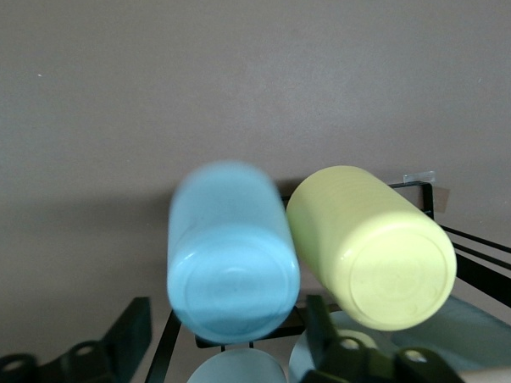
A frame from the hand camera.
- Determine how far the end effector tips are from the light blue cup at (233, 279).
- The light blue cup at (233, 279) is 31 mm away.
